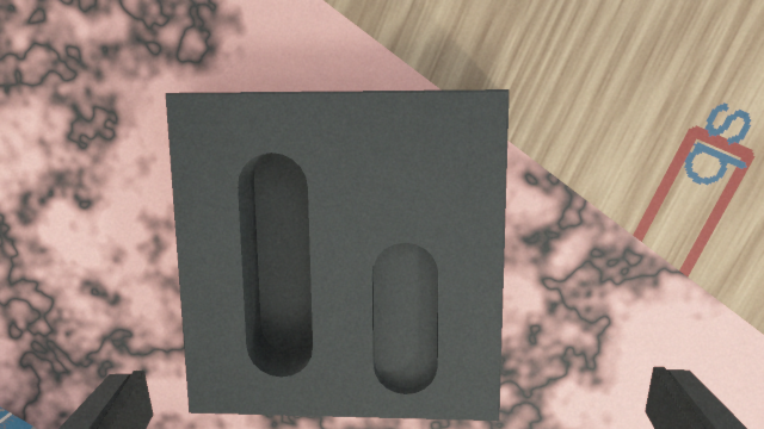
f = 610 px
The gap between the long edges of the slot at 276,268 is 1.6 centimetres.
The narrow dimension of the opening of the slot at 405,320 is 1.5 centimetres.
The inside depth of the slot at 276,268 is 1.3 centimetres.
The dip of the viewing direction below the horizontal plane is 79 degrees.
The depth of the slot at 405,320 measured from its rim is 0.3 centimetres.
